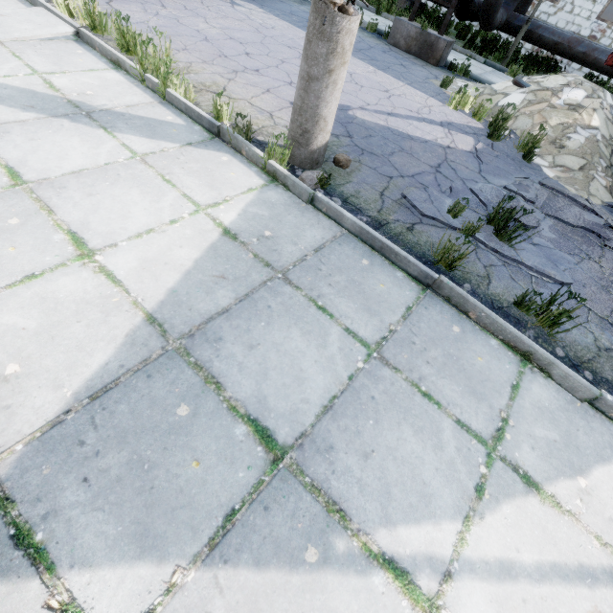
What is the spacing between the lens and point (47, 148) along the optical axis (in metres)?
2.87

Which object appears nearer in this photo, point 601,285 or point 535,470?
point 535,470

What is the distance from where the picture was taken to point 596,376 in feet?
8.84

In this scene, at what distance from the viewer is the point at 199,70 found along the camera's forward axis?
4.79 m

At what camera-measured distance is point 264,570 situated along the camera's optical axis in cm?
143

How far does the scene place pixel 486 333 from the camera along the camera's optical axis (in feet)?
8.89

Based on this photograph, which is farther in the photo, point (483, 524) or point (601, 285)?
point (601, 285)

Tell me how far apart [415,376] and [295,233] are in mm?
1671

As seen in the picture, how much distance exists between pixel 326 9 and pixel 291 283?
236cm

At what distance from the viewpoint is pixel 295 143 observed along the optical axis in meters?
3.51

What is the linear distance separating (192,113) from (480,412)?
4.36 m

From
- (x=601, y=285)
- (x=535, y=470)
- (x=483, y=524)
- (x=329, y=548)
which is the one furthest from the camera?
(x=601, y=285)

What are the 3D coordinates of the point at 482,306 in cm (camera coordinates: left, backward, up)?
(-155, -270, 0)

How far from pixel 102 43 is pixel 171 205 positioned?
345cm

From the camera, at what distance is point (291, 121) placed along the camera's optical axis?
11.3 ft

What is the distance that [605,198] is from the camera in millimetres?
5246

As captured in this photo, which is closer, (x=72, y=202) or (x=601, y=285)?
(x=72, y=202)

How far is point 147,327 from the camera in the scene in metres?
2.03

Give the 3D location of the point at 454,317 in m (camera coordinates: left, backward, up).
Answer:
(-1.32, -2.74, -0.10)

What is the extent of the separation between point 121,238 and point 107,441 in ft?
5.08

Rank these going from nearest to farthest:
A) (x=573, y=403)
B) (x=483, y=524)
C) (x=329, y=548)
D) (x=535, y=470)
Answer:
(x=329, y=548) → (x=483, y=524) → (x=535, y=470) → (x=573, y=403)

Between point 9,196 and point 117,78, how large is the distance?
2666 mm

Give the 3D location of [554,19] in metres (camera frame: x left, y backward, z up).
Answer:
(-10.85, -13.44, 12.58)
